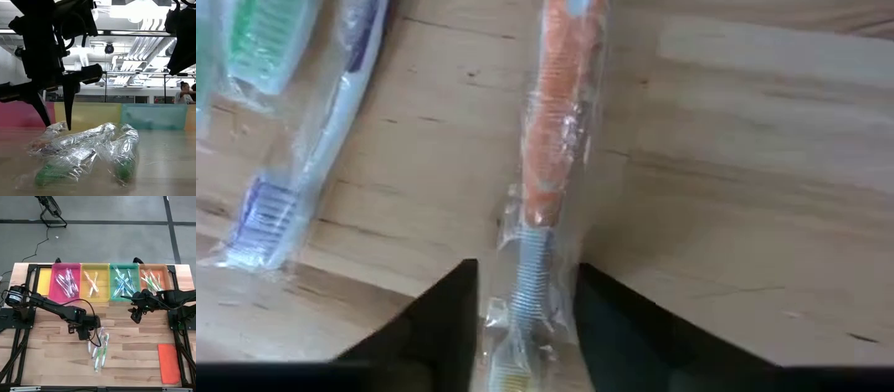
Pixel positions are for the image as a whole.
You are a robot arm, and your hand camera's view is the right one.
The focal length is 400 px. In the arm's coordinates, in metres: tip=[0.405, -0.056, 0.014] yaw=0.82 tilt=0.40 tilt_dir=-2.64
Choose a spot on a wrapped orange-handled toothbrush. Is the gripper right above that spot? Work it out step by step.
Wrapped orange-handled toothbrush: pixel (558, 123)
Where the gripper would land: (536, 282)
Error right in the picture ≈ 0.007 m
Error up in the picture ≈ 0.042 m
Picture right, in the arm's axes = (cos(yaw), sin(yaw)) = (cos(0.82), sin(0.82)) = (0.682, 0.731)
Picture up, in the arm's axes = (-sin(yaw), cos(yaw)) = (-0.731, 0.682)
Move = error right * picture right + error up * picture up = 0.007 * (0.682, 0.731) + 0.042 * (-0.731, 0.682) = (-0.026, 0.034) m
Goal = tip + move = (0.405, -0.056) + (-0.026, 0.034) = (0.379, -0.022) m
Length of the move = sqrt((-0.026)^2 + 0.034^2) = 0.043 m
Lined up (within 0.02 m)? 0.043 >= 0.02, so no
